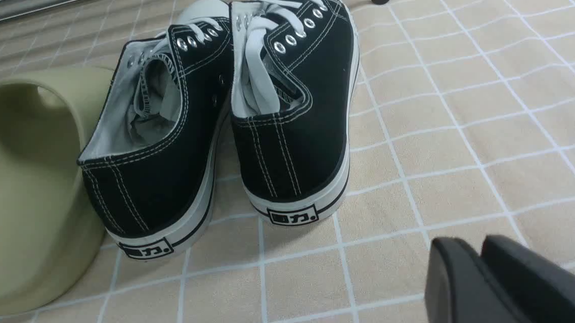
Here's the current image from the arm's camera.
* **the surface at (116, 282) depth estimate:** 11.4 inches.
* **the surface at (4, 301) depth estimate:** 10.6 inches.
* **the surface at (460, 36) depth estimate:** 15.5 inches.
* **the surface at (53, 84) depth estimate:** 13.2 inches.
